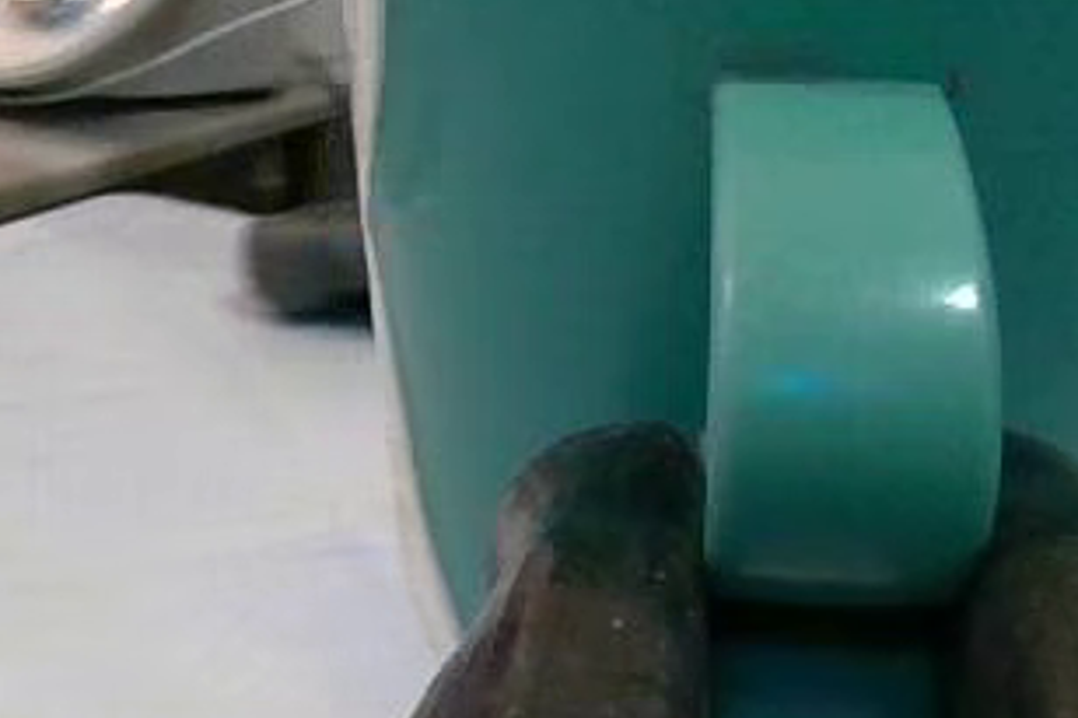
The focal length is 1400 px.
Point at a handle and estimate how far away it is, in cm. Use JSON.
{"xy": [848, 380], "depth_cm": 7.5}
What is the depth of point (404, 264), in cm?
12.5
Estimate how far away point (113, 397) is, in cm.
43.1
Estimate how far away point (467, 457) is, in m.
0.127
